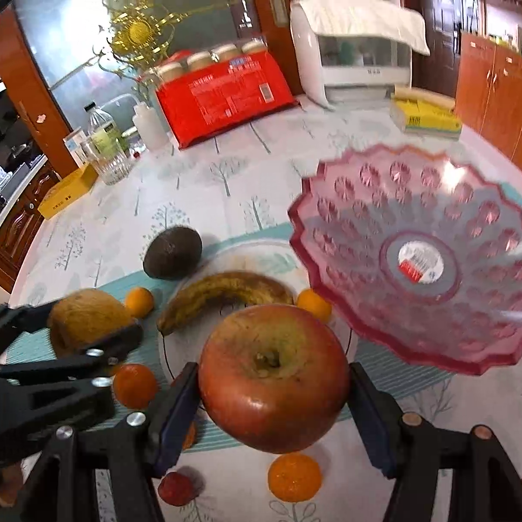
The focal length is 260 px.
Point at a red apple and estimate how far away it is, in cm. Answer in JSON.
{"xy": [274, 377], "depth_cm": 8.9}
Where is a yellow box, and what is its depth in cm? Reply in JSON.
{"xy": [66, 191], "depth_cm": 48.1}
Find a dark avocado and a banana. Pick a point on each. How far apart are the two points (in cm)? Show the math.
Dark avocado: at (172, 253), depth ~ 26.5 cm
Banana: at (224, 291), depth ~ 24.4 cm
Gap in the image plane ~ 7.4 cm
Depth gap = 26.5 - 24.4 = 2.1 cm
Total distance = sqrt(gap in the image plane**2 + depth gap**2) = sqrt(7.4**2 + 2.1**2) = 7.7 cm
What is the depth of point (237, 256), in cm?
30.0
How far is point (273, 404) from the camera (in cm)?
8.4
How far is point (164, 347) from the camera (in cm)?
25.6
